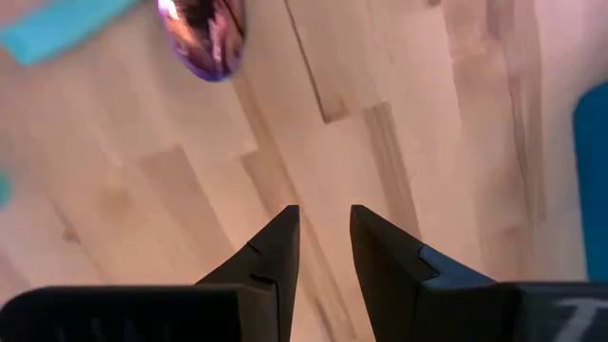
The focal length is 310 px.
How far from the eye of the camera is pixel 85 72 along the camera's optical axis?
170mm

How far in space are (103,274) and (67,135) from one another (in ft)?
0.32

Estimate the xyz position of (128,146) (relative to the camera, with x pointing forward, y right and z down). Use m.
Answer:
(0.186, -0.105, -0.014)

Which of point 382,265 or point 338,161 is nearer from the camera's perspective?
point 382,265

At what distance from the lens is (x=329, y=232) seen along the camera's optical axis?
0.22 m

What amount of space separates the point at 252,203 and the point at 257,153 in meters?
0.04

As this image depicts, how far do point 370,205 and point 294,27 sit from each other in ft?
0.41

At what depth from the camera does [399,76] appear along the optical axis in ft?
0.63

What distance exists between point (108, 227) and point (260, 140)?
0.377 ft

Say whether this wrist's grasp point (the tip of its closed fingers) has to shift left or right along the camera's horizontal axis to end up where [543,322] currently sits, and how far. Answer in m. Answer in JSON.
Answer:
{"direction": "right", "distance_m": 0.018}

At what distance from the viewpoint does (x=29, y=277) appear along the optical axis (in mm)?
205

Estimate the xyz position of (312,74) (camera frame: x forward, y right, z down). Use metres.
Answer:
(0.185, 0.005, -0.057)

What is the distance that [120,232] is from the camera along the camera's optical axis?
0.20 m

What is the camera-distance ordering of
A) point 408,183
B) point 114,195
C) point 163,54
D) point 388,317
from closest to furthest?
1. point 388,317
2. point 163,54
3. point 114,195
4. point 408,183

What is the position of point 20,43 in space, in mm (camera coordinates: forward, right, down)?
(152, -140, -63)

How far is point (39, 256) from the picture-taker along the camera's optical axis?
0.659 ft

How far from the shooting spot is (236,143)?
0.633 feet

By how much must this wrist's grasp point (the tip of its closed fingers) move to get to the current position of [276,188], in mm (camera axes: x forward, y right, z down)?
(97, -28, -6)

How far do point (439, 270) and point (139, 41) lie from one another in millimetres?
182

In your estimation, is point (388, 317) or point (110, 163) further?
point (110, 163)

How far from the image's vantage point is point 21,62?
0.507ft

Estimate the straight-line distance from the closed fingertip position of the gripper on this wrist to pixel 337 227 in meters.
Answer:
0.11

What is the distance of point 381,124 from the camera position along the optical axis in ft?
0.66

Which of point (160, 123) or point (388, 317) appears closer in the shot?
point (388, 317)

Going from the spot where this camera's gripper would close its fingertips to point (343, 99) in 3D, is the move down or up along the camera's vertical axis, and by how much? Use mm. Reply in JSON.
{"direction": "up", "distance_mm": 62}

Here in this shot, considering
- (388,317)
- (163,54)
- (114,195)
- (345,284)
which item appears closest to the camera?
(388,317)

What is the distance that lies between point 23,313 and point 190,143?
16.4 centimetres
